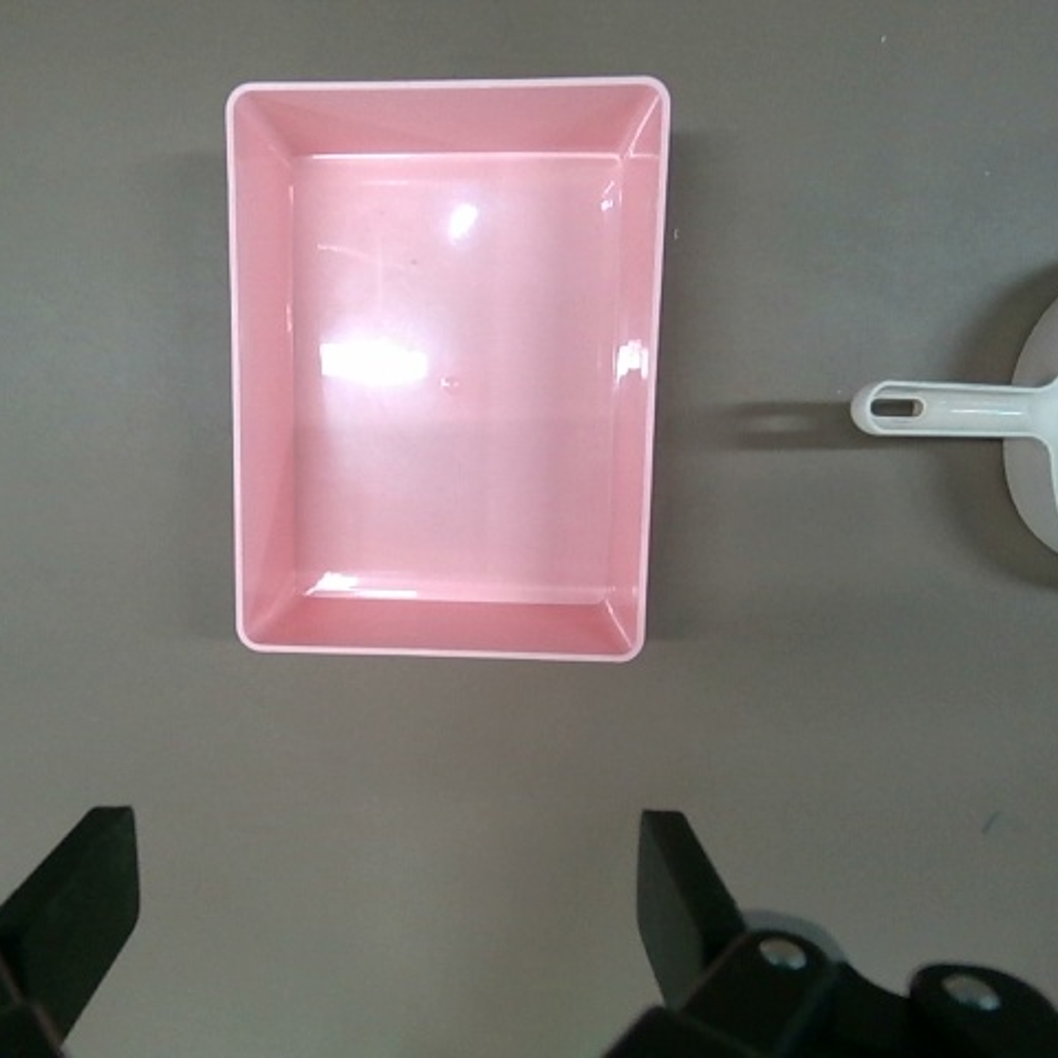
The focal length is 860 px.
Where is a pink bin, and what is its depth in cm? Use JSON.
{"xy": [446, 243], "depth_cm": 56.6}
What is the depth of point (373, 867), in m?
0.635
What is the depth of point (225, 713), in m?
0.625
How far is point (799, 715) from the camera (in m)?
0.599
